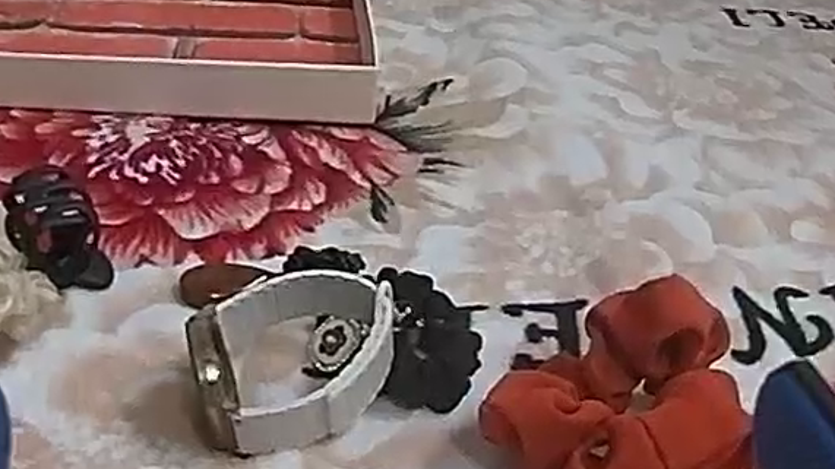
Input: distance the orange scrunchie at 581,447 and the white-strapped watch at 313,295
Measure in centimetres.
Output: 11.5 centimetres
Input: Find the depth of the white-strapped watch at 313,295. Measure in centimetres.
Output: 31.7 centimetres
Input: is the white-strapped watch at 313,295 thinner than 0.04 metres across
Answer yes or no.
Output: no
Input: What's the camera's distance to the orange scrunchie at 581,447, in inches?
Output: 9.5 inches
